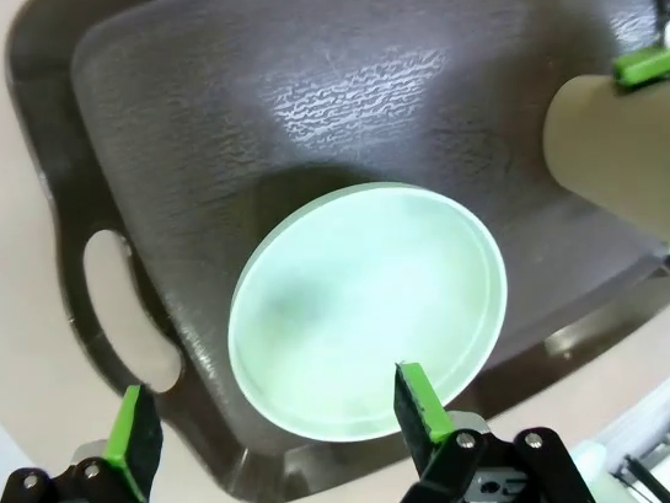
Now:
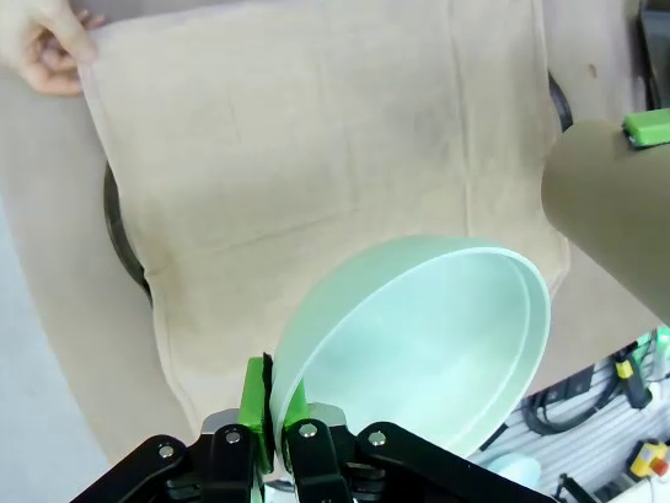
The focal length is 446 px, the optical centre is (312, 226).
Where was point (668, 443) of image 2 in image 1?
out of view
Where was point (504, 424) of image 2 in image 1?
hidden
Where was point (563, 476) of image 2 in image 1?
[627, 458]
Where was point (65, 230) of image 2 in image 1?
[13, 330]
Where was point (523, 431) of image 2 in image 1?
hidden
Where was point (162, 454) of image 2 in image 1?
on the gripper
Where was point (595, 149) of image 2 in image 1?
moved
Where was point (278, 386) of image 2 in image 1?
moved
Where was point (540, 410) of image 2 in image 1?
hidden
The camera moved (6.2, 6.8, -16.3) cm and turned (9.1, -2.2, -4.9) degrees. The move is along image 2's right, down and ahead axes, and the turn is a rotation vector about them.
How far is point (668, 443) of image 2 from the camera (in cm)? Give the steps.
Same point in image 1: out of view, so can't triangulate
Depth by eye ≈ 75.8 cm
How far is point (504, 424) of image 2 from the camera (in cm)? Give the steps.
Same point in image 1: hidden, so can't triangulate
Depth by eye ≈ 63.1 cm
